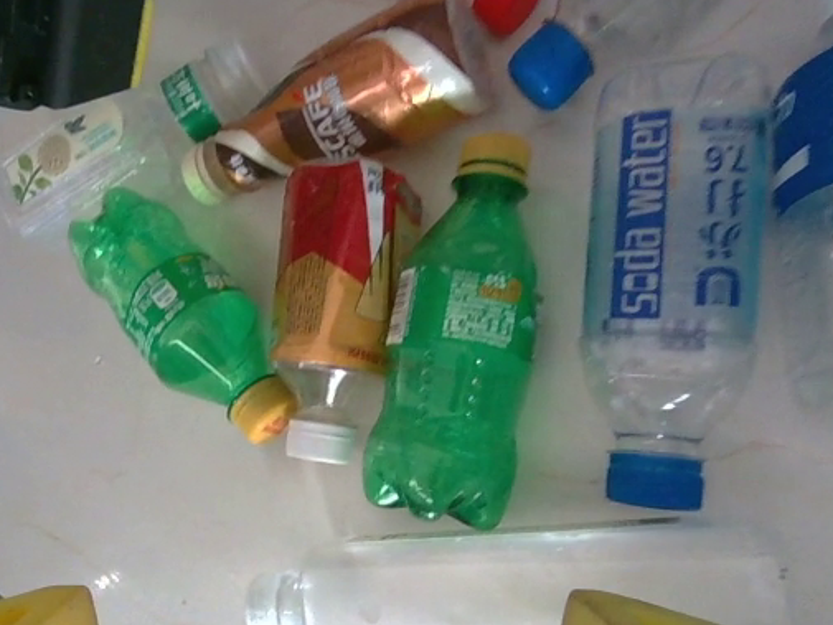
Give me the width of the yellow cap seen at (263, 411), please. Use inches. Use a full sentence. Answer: A gripper closing on the yellow cap seen at (263, 411) needs an opening of about 1.1 in.
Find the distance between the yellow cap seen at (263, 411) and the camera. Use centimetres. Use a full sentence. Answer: The distance between the lens and the yellow cap seen at (263, 411) is 29.5 cm.
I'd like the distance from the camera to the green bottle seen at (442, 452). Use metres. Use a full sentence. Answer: Measured from the camera, the green bottle seen at (442, 452) is 0.248 m away.
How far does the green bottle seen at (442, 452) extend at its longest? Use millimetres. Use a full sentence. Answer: Physically, the green bottle seen at (442, 452) is about 160 mm in length.
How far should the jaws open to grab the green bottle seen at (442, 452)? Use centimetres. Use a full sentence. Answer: The width across the green bottle seen at (442, 452) works out to 5.6 cm.
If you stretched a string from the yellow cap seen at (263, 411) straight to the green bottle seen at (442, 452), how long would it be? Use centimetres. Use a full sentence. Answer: The segment joining the yellow cap seen at (263, 411) and the green bottle seen at (442, 452) has a length of 8.8 cm.
